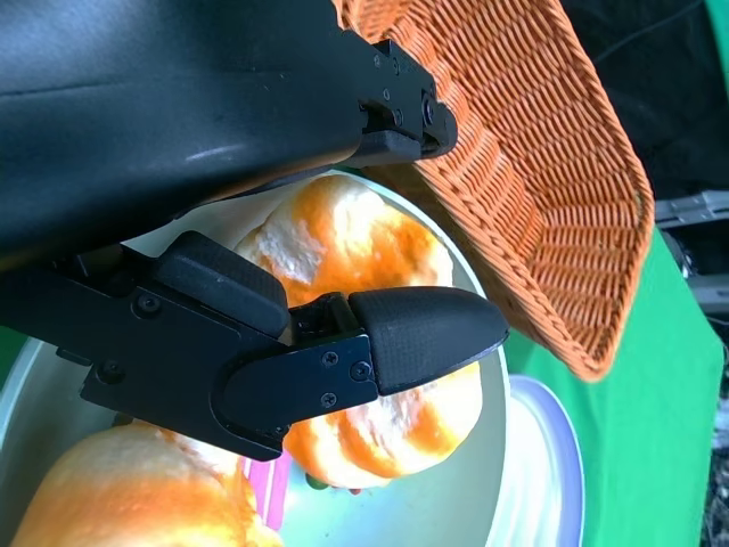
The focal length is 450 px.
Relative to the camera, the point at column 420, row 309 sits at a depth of 8 cm.
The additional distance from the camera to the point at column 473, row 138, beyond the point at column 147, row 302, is 29 cm.
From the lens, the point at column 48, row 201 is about 4 cm away.
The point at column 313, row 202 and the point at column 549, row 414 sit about 33 cm from each other.
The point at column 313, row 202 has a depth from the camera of 12 cm.
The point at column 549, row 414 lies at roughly 37 cm from the camera.
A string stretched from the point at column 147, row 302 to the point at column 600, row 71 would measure 91 cm.
